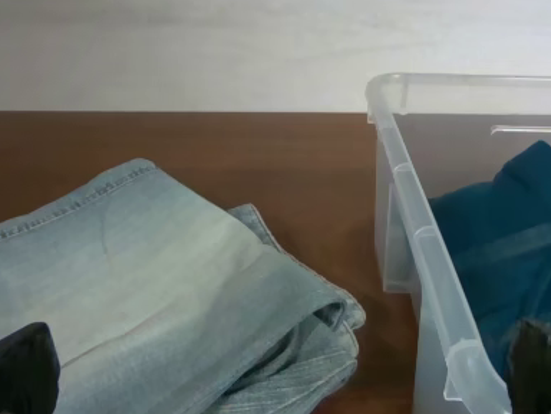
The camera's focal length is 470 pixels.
(1) Can you confirm the light-blue denim garment at (207, 350) lies to the right of the end effector?
Solution: No
(2) How much more must the gripper move forward for its fingers to be level with the light-blue denim garment at (207, 350) (centimeters)? Digits only.
Solution: 10.9
